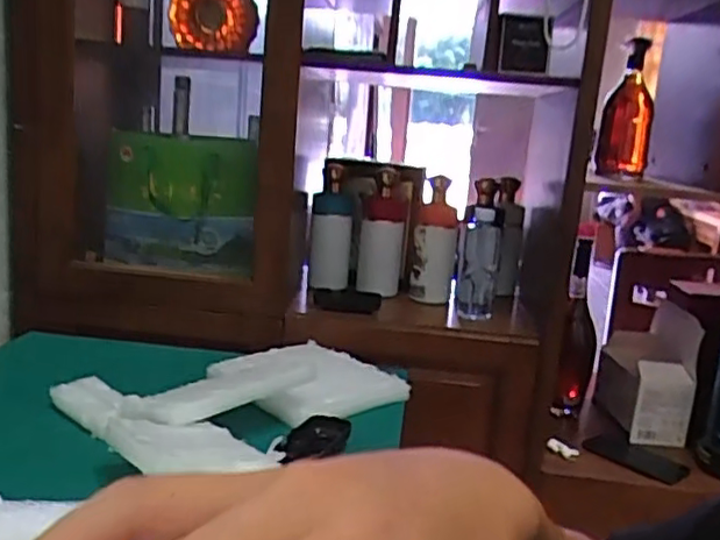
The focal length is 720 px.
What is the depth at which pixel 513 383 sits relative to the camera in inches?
44.89

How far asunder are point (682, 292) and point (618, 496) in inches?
17.16

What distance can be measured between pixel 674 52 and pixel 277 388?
0.94 metres

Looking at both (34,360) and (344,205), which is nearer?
(34,360)

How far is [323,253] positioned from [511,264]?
367mm

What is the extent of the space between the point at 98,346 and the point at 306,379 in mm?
459

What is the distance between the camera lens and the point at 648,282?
5.479ft

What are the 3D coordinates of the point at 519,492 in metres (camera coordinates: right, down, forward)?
(0.053, 0.074, 0.240)

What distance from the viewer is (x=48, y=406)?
0.89m

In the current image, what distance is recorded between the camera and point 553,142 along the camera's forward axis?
4.238ft

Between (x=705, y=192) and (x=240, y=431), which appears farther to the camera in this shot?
(x=705, y=192)

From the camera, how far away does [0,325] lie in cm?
128.1

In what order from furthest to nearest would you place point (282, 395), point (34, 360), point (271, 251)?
point (271, 251), point (34, 360), point (282, 395)

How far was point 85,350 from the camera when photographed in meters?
1.11

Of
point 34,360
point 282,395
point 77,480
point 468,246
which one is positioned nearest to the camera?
point 77,480

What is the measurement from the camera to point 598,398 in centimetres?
148.2

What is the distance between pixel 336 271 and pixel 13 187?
62.0cm

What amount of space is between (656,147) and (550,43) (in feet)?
1.28

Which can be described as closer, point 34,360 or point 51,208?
point 34,360

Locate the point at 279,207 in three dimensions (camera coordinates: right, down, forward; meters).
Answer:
(-0.147, -0.114, 1.315)

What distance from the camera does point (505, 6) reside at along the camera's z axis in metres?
1.00

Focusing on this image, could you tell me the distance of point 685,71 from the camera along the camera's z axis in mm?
1289

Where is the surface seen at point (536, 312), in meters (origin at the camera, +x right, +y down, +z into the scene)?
(0.355, 0.085, 1.444)
